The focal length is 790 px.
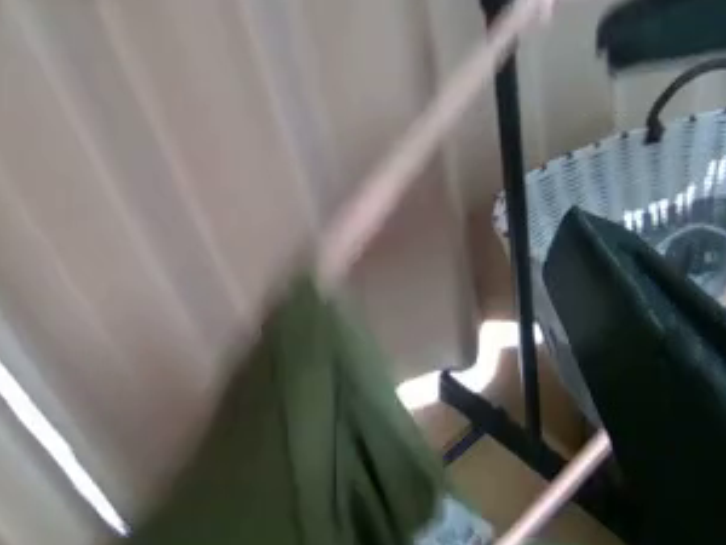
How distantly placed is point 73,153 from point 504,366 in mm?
794

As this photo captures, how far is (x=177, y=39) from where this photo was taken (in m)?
0.729

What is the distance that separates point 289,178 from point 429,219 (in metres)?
0.250

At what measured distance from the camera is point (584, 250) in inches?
7.87

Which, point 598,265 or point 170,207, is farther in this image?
point 170,207

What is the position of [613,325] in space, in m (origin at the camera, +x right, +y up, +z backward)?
(0.053, -0.012, -0.186)

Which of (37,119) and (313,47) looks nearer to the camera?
(37,119)

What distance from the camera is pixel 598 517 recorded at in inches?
45.80

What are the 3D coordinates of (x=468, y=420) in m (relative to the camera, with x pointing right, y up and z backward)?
(0.151, -0.222, -1.228)

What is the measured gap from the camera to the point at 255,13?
2.526ft

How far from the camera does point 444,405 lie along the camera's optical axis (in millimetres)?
1231

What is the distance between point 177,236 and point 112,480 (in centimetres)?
35.5

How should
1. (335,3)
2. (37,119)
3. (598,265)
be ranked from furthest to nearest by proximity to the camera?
(335,3)
(37,119)
(598,265)

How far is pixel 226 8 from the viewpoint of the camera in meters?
0.748

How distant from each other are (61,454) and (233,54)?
1.640ft

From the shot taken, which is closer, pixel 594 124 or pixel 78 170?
pixel 78 170

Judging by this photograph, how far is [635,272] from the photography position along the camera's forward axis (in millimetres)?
186

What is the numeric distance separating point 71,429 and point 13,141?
1.195 feet

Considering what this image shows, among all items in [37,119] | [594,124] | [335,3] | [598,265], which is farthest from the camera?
[594,124]

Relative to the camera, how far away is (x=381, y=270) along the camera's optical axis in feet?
3.453

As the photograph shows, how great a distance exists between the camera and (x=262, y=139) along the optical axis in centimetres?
83.3

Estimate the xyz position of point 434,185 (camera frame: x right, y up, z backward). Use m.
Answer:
(0.086, 0.111, -1.046)

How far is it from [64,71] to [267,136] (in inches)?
9.24
